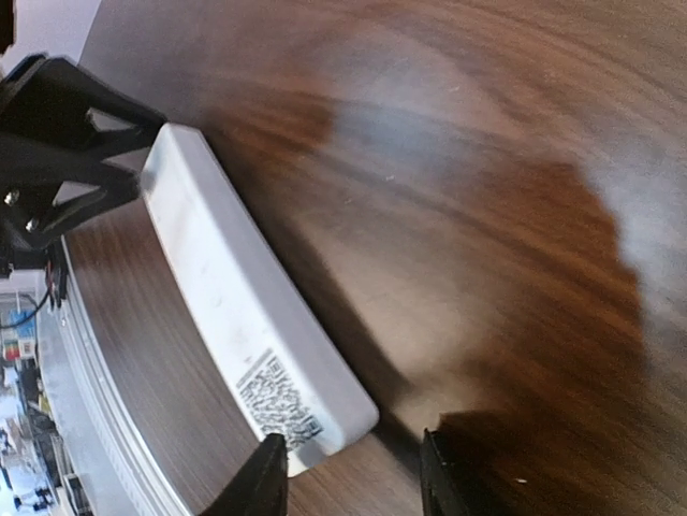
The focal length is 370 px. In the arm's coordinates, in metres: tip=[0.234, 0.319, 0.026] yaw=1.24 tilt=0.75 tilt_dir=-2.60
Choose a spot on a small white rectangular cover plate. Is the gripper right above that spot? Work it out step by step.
Small white rectangular cover plate: pixel (290, 381)
Spot straight below the gripper: (379, 434)
Offset right in the image ≈ -0.014 m
Offset up in the image ≈ 0.022 m
Image right, in the arm's axes = (cos(yaw), sin(yaw)) = (cos(1.24), sin(1.24)) = (0.325, 0.946)
Image up, in the arm's axes = (-sin(yaw), cos(yaw)) = (-0.946, 0.325)
Move = offset right * image right + offset up * image up = -0.014 * (0.325, 0.946) + 0.022 * (-0.946, 0.325) = (-0.025, -0.006) m
Target = tip + move = (0.234, 0.319) + (-0.025, -0.006) = (0.209, 0.313) m
Distance to move = sqrt((-0.025)^2 + (-0.006)^2) = 0.026 m
Lined up (within 0.02 m)? 0.026 >= 0.02, so no
